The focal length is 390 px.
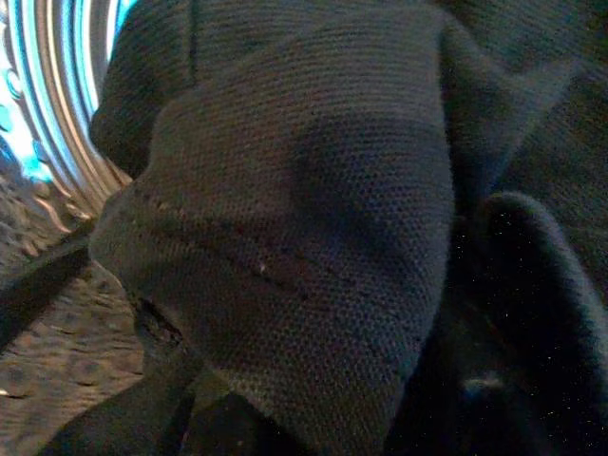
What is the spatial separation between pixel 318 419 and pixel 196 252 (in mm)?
31

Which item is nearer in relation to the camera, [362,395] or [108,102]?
[362,395]

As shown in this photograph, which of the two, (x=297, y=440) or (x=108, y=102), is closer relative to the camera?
(x=297, y=440)

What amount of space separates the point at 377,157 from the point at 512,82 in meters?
0.033

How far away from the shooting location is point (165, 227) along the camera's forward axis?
6.2cm

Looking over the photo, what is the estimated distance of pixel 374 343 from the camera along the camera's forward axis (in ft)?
0.173

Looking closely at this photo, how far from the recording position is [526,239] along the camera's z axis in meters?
0.061

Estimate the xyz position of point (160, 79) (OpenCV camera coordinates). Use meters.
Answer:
(-0.025, -0.026, 0.067)

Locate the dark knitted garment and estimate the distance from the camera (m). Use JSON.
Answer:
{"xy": [284, 208], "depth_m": 0.057}

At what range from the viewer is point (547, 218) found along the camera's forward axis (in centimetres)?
5.9

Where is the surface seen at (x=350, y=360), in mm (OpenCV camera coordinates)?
(6, 18, 53)

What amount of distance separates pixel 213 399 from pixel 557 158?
0.072 metres

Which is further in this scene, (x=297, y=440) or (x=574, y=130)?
(x=574, y=130)

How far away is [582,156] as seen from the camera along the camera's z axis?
0.071m

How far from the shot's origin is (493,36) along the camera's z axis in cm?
6.7

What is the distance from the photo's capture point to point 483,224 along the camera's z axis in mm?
67

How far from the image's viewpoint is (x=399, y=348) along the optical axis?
5.4cm
